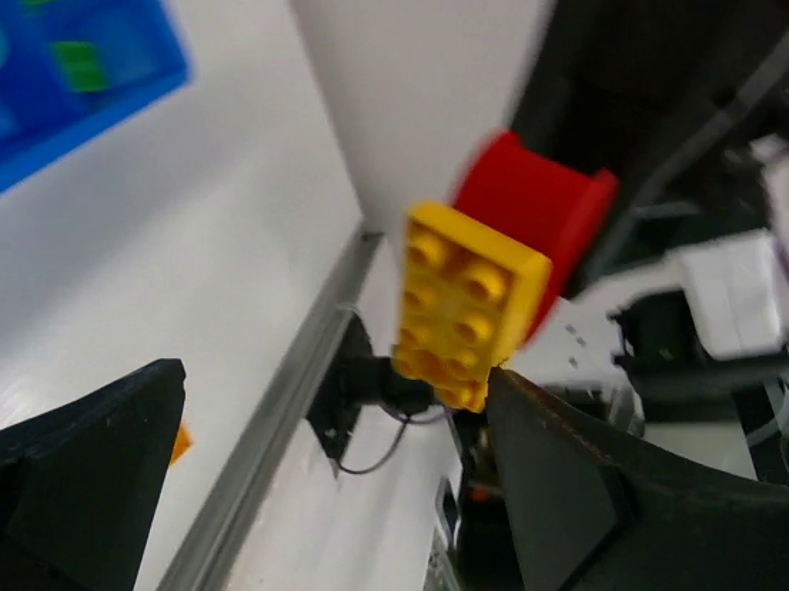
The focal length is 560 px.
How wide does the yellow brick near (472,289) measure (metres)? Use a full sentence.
To grasp the yellow brick near (472,289), the gripper must open about 0.035 metres.
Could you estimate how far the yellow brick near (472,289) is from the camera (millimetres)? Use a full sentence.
The z-distance from the camera to the yellow brick near (472,289) is 133 millimetres.
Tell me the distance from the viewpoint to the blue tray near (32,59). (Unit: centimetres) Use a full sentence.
The blue tray near (32,59) lies at roughly 31.0 centimetres from the camera.
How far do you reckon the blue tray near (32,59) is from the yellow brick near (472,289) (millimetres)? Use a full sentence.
As the crow flies, the blue tray near (32,59) to the yellow brick near (472,289) is 306 millimetres.
